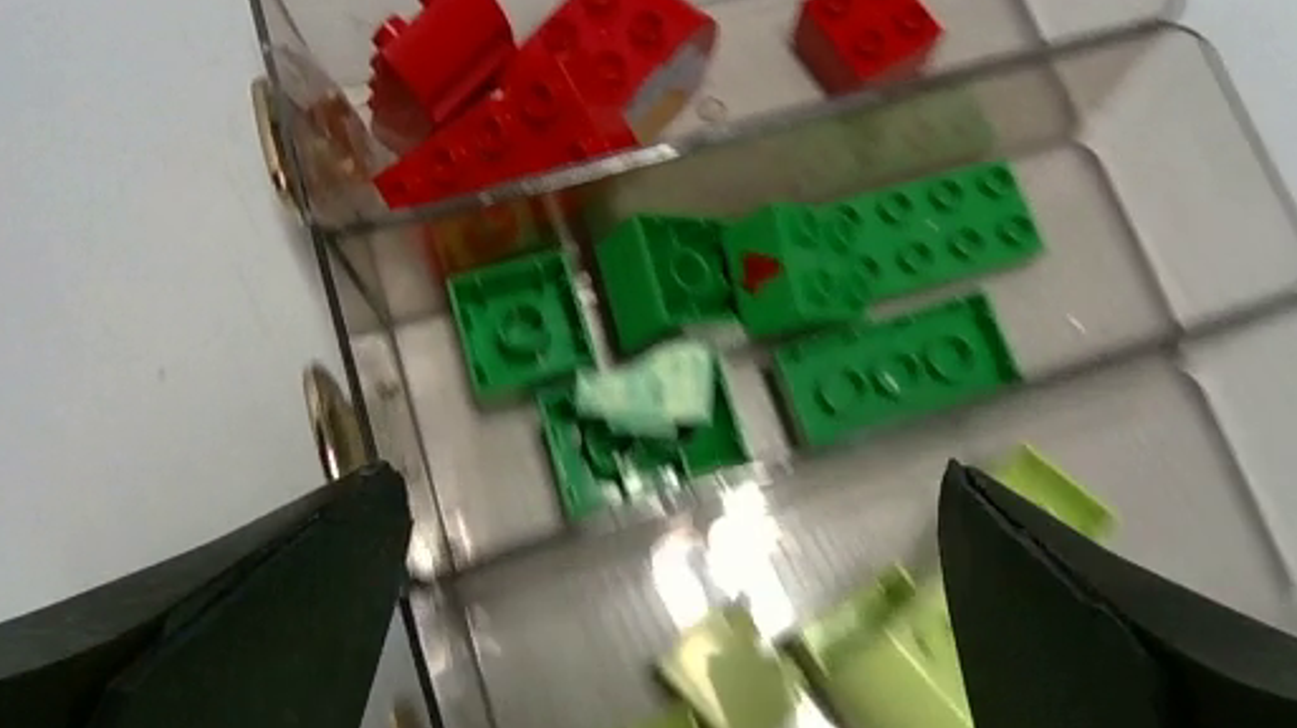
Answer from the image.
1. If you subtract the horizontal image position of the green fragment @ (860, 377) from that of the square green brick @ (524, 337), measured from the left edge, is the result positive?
No.
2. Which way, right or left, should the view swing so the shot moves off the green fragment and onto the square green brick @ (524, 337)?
Left.
